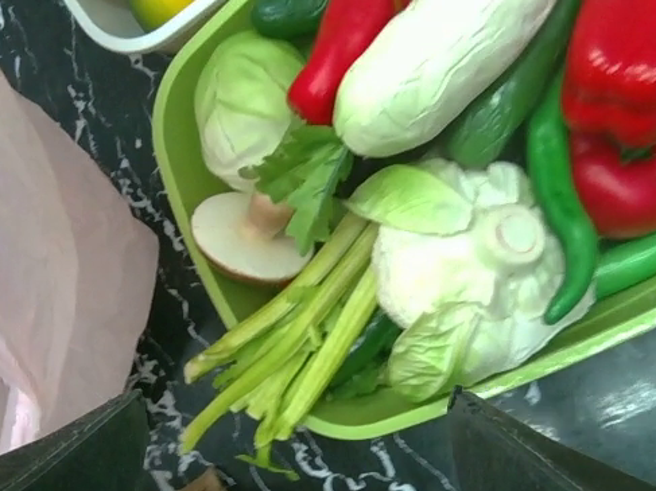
- If you stood behind the camera looking the way it points, which hand would be on the side of the red pepper seen at 652,47: left or right?
1) right
2) left
- 1
- After spinning the image a full circle, would the red pepper seen at 652,47 lie left or right of centre?
1) left
2) right
- 2
